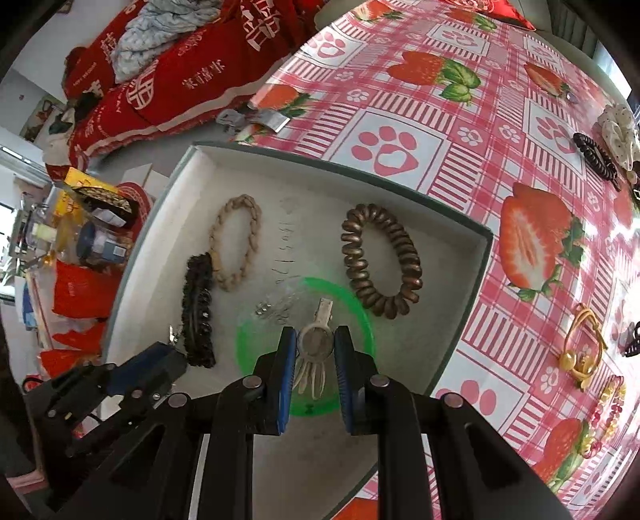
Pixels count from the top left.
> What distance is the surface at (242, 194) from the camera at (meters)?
0.167 meters, roughly.
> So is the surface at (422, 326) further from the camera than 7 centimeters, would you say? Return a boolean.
true
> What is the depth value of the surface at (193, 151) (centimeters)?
Approximately 15.8 centimeters.
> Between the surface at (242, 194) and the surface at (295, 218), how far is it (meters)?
Around 0.049 meters, point to point.
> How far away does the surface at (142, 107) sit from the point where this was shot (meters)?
It's roughly 0.760 meters from the lens.
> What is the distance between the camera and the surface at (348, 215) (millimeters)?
It's roughly 126 millimeters from the lens.
